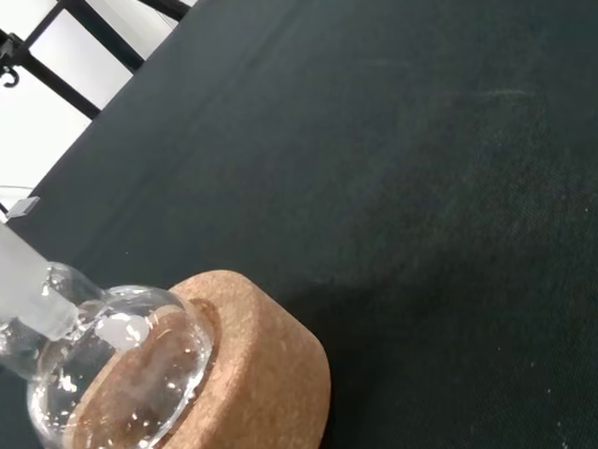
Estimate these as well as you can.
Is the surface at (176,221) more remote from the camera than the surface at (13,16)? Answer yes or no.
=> No.
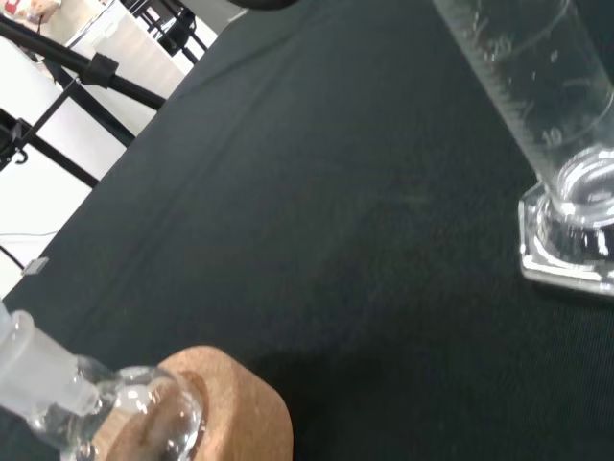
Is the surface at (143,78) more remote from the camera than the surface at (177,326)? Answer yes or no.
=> Yes.
